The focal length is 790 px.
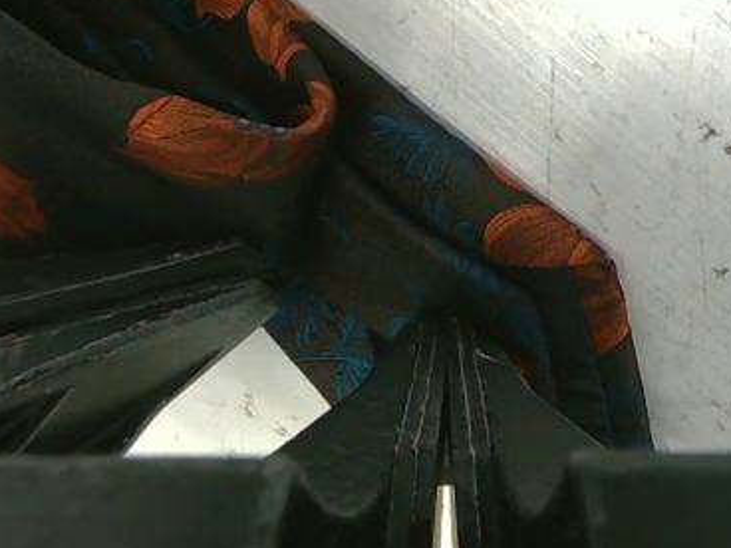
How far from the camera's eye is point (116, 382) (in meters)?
0.124

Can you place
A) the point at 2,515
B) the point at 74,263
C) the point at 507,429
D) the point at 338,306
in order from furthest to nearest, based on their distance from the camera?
the point at 338,306
the point at 74,263
the point at 507,429
the point at 2,515

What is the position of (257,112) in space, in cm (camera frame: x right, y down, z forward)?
(-1.9, -2.9, 13.8)

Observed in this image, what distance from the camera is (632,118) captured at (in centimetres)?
11.0

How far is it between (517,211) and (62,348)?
71 millimetres

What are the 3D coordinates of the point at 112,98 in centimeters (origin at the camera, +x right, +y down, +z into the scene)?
(-3.5, -2.5, 11.3)

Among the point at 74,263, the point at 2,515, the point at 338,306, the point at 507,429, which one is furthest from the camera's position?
the point at 338,306

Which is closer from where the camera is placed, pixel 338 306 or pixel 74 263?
pixel 74 263

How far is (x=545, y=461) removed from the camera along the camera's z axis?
79mm

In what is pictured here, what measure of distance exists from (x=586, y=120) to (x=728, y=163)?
0.021 m

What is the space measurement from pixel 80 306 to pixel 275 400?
0.097 metres

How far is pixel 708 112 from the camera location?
0.336ft

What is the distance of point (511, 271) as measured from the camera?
133 millimetres

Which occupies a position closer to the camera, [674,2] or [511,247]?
[674,2]

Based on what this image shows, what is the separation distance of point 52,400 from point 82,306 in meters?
0.013

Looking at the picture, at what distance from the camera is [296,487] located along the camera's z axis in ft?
0.122

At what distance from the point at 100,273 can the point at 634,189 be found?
3.20 inches

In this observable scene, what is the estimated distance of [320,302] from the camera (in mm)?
160

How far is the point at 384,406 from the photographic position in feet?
0.322

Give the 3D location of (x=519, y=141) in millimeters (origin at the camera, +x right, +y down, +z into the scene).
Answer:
(25, -21, 123)

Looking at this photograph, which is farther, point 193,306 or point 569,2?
point 193,306

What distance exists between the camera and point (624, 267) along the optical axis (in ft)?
0.408
